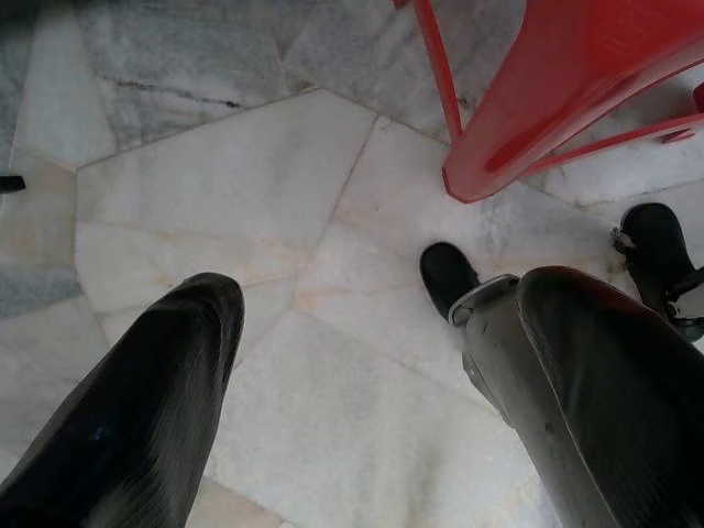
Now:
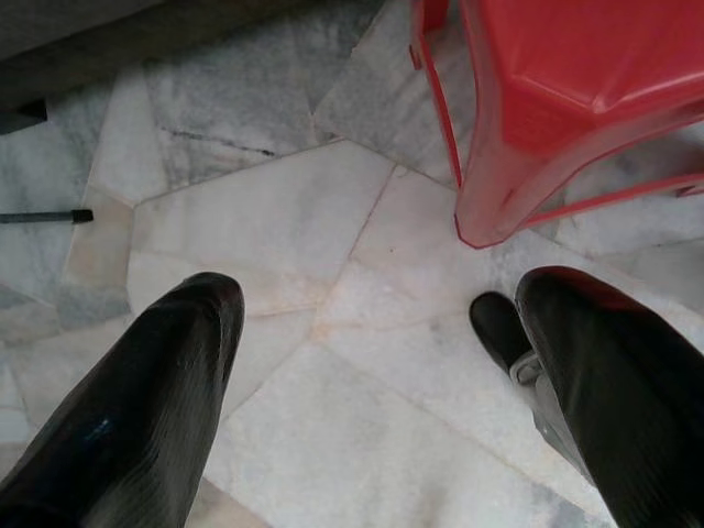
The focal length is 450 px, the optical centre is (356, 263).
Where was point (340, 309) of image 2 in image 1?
[324, 274]
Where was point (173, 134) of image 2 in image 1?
[117, 85]
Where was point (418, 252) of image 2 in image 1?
[405, 209]
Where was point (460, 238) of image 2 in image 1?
[449, 192]
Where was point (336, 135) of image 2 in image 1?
[310, 84]
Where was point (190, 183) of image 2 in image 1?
[143, 141]
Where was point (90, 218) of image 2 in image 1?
[21, 186]
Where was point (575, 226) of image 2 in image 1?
[564, 175]
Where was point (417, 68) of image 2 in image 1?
[398, 7]
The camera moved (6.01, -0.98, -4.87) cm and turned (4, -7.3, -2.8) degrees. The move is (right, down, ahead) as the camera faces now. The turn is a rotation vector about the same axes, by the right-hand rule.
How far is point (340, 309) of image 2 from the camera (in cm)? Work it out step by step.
Same point in image 1: (324, 274)
Lens distortion: small
Without the rotation = (324, 274) rotated by (-4, 7.3, 2.8) degrees = (380, 305)
Shift in x = 380 - 340 = 40 px
Pixels from centre = 380 - 356 = 24 px
Depth = (focal length × move right - pixels from centre × move ahead) / shift = (450 × 6.01 - 24 × (-4.87)) / 40 = (2704.5 - (-116.88)) / 40 = 2821.38 / 40 = 70.5 cm
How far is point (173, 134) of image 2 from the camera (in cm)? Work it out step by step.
Same point in image 1: (117, 85)
Lens distortion: small
Without the rotation = (117, 85) rotated by (-4, 7.3, 2.8) degrees = (198, 120)
Shift in x = 198 - 173 = 25 px
Pixels from centre = 198 - 356 = -158 px
Depth = (focal length × move right - pixels from centre × move ahead) / shift = (450 × 6.01 - (-158) × (-4.87)) / 25 = (2704.5 - 769.46) / 25 = 1935.04 / 25 = 77.4 cm
